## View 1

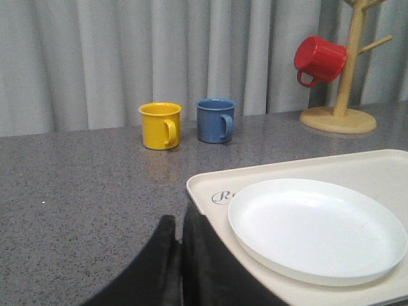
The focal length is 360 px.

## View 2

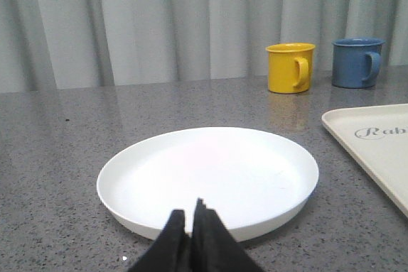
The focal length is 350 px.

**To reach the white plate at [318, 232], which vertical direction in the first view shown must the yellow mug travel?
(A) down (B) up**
(A)

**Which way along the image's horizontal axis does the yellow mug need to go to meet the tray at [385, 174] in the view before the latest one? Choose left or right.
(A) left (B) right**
(B)

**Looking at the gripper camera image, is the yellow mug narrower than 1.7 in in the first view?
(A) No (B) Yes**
(A)

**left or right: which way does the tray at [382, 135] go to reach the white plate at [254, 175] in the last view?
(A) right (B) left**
(B)

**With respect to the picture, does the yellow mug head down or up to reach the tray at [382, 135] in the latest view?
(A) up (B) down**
(B)

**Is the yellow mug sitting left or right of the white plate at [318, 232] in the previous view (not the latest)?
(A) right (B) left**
(B)

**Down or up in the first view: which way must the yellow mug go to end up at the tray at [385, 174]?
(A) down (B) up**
(A)

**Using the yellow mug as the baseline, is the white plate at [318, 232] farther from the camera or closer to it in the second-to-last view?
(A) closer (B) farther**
(A)

